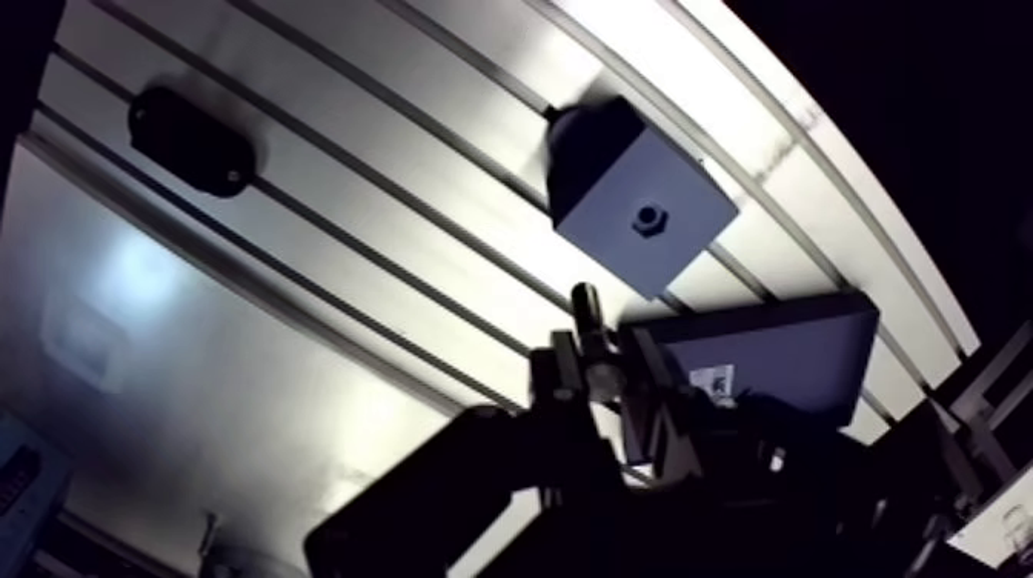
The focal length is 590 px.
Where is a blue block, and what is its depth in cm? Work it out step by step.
Pixel: (638, 192)
Edge pixels: (578, 247), (671, 138)
Size in pixels = √((671 - 578)² + (247 - 138)²) = 143 px
Real size ≈ 7.6 cm
Distance = focal length · real size / size in pixels = 590 · 7.6 / 143 = 31.4 cm
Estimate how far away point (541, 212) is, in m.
0.382
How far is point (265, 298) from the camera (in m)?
0.414
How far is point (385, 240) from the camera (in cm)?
39.5
